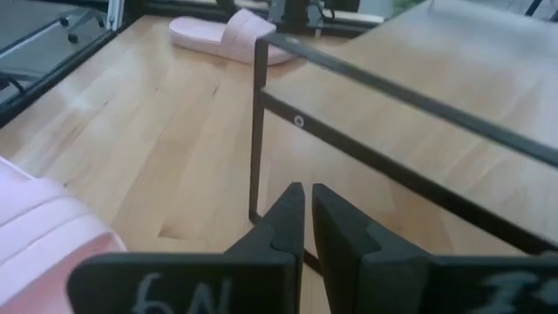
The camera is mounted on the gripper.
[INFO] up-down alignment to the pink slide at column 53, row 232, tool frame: 6 cm down
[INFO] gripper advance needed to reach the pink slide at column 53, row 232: 7 cm
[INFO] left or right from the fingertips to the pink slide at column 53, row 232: left
